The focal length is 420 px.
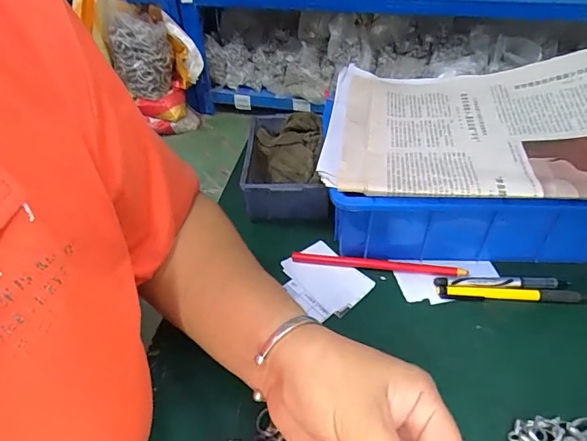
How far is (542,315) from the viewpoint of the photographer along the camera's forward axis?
37.2cm

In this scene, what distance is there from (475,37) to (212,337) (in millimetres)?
2278

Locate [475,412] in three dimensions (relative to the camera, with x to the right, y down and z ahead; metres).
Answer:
(0.138, 0.145, 0.317)

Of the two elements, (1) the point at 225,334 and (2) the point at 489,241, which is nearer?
(1) the point at 225,334

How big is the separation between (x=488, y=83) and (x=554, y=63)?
0.062m

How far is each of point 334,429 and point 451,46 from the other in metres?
2.468

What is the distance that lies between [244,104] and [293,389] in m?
2.474

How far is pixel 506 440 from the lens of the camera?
297 millimetres

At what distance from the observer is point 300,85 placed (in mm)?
2453

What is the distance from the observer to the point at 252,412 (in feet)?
1.027

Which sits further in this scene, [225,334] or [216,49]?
[216,49]

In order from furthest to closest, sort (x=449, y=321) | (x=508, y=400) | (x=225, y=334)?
1. (x=449, y=321)
2. (x=508, y=400)
3. (x=225, y=334)

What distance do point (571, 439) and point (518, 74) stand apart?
1.132ft

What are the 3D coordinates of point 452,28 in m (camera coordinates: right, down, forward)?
(0.818, -0.983, 2.159)

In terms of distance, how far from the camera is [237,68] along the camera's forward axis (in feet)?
8.650

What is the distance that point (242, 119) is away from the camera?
240.1 cm

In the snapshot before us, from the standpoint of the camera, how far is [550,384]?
1.059 feet

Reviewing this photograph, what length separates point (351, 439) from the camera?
0.192 m

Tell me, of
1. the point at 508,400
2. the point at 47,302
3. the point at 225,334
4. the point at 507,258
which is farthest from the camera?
the point at 507,258

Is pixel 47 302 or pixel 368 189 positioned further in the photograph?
pixel 368 189

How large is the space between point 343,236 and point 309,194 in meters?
0.059

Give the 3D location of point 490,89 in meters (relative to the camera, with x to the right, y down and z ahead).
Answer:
(0.215, -0.143, 0.460)

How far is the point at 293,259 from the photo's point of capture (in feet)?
1.403
